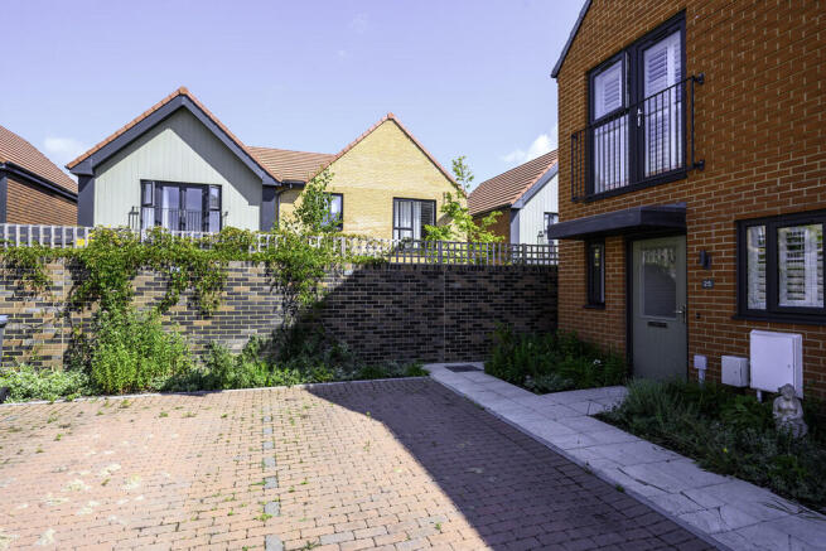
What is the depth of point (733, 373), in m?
4.649
